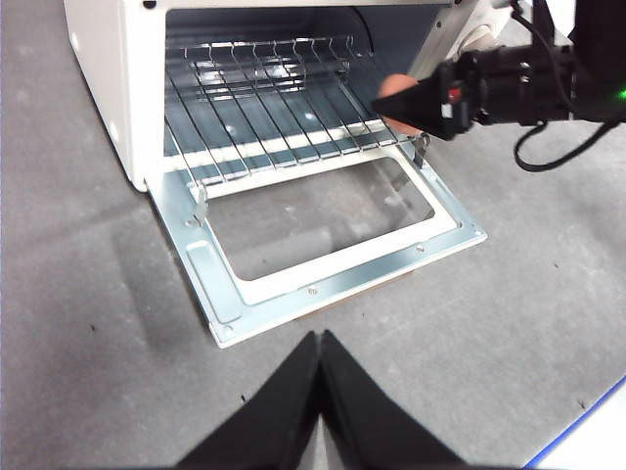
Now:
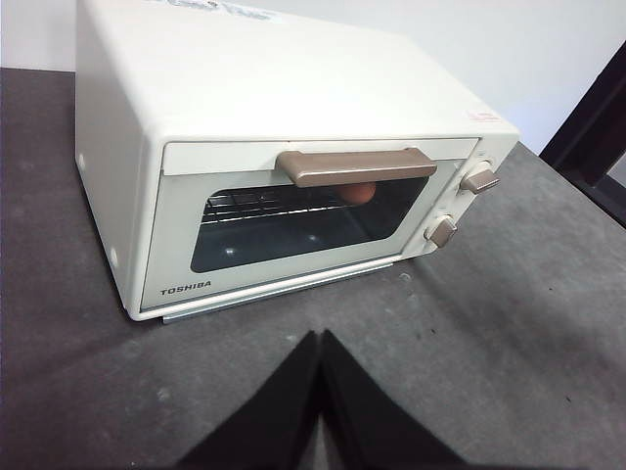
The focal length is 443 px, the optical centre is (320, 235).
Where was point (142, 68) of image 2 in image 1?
out of view
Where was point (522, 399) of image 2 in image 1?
[509, 266]
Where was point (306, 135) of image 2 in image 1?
out of view
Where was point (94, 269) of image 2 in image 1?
[100, 148]
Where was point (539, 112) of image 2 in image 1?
out of view
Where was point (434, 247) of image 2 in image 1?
hidden
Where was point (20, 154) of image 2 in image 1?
[17, 39]
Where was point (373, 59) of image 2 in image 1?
out of view
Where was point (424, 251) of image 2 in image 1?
hidden
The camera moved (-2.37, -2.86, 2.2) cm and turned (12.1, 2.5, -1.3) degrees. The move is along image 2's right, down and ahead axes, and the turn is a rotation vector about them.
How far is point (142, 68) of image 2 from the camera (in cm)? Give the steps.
Same point in image 1: out of view, so can't triangulate
Estimated depth ≈ 27.8 cm
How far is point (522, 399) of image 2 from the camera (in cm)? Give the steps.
Same point in image 1: (509, 266)
Lens distortion: small
Corrected for the turn = (509, 266) rotated by (-12.1, -2.5, 1.3) degrees = (491, 366)
Parallax in y = 366 - 399 = -33 px
Pixels from centre = 366 - 235 = 131 px
Depth = (focal length · move down - pixels from centre · move ahead) / parallax = (443 · (-2.86) - 131 · 2.2) / (-33) = (-1266.98 - 288.2) / (-33) = -1555.18 / (-33) = 47.1 cm
